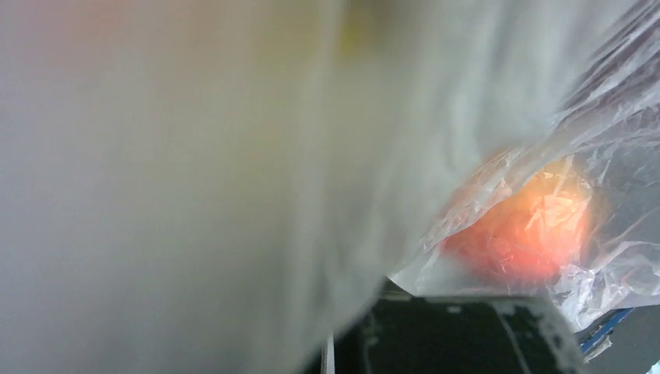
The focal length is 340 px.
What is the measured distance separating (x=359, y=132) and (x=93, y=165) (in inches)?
4.40

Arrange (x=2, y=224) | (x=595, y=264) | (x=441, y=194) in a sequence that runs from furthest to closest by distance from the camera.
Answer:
(x=595, y=264) > (x=441, y=194) > (x=2, y=224)

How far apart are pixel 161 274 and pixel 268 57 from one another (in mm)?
102

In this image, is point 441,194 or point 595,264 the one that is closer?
point 441,194

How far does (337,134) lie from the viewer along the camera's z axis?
0.517 feet

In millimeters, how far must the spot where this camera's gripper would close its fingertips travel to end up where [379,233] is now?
29

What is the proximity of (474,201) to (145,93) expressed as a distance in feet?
0.52

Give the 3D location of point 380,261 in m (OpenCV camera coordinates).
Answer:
(0.022, 0.036, 0.167)

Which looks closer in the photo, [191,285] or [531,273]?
[191,285]

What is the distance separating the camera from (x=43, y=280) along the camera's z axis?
12.7 centimetres

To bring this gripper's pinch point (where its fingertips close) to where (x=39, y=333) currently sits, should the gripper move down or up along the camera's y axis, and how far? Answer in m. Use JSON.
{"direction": "down", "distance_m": 0.037}

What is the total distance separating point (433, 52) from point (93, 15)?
149mm

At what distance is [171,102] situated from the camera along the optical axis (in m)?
0.14

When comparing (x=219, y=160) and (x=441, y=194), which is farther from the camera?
(x=441, y=194)

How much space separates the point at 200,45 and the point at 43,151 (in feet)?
0.23

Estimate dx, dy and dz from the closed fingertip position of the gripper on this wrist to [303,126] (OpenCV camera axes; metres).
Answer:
(-0.012, -0.046, 0.003)

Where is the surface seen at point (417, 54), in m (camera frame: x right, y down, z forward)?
(0.041, -0.067, 0.169)

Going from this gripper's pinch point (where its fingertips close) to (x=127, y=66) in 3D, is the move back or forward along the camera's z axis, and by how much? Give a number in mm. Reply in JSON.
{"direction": "back", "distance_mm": 19}

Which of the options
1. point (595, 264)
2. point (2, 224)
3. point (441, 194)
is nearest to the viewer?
point (2, 224)

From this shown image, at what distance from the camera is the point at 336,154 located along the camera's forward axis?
6.19 inches

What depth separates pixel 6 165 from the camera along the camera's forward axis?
0.398ft

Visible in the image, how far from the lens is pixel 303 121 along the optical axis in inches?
5.99

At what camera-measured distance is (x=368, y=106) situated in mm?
162

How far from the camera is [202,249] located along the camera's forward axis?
0.14 m

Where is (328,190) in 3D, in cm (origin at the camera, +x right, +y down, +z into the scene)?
(-0.3, 0.1, 15.7)

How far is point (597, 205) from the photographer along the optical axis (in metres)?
0.20

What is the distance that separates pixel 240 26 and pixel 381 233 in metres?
0.11
